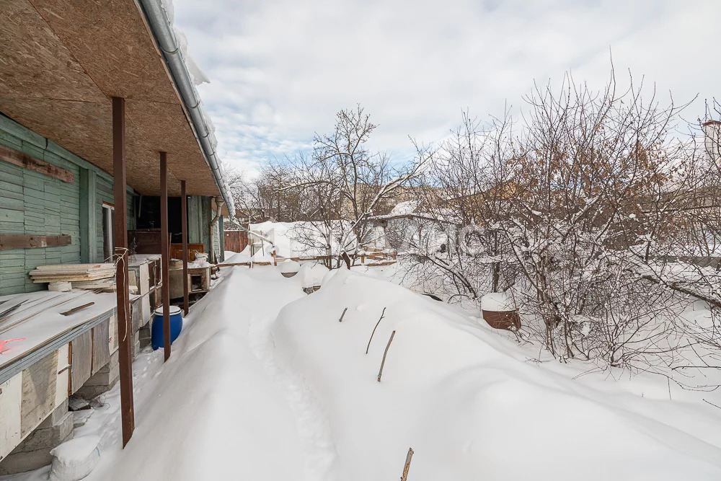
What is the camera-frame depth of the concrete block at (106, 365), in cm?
392.4
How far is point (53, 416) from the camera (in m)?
2.74
